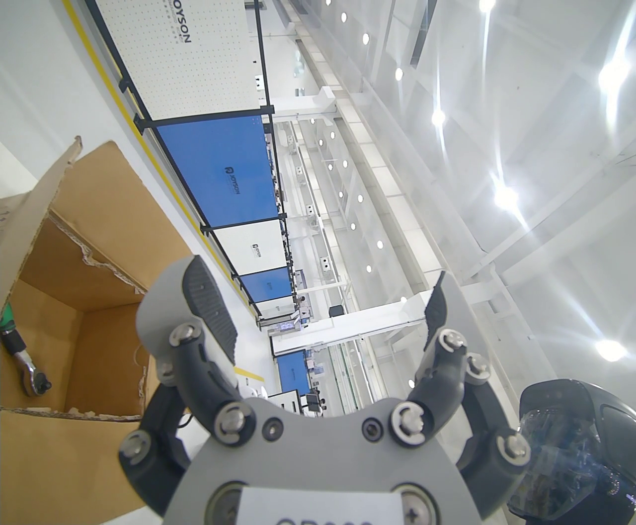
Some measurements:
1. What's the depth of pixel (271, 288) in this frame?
500.5 cm
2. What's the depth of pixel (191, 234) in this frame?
275.0 cm
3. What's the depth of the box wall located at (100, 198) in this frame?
33.5 cm
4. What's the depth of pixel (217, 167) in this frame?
247.1 cm
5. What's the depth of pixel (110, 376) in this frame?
42.0 cm
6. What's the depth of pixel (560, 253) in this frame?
367.2 cm
